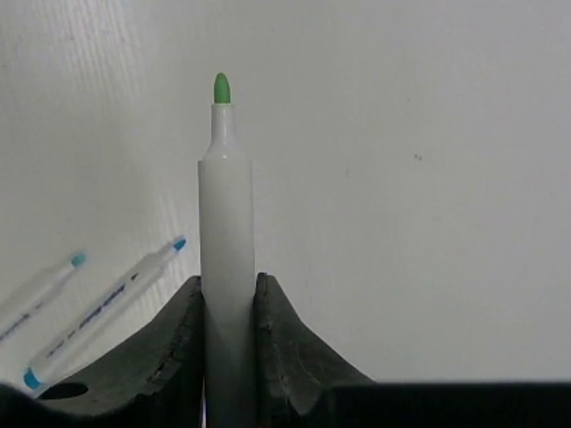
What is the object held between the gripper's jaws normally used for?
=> It is normally used for writing or drawing.
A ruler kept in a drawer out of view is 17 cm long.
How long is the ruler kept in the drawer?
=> 17 cm
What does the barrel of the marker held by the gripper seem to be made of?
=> The barrel seems to be made of plastic.
Estimate how far from the lens the uncapped green pen @ (226, 186) is. No need to be exact.
=> 5 inches
Distance of point (244, 375) from the lens? No need to be exact.
=> 5 inches
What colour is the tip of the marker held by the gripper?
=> The tip is green.
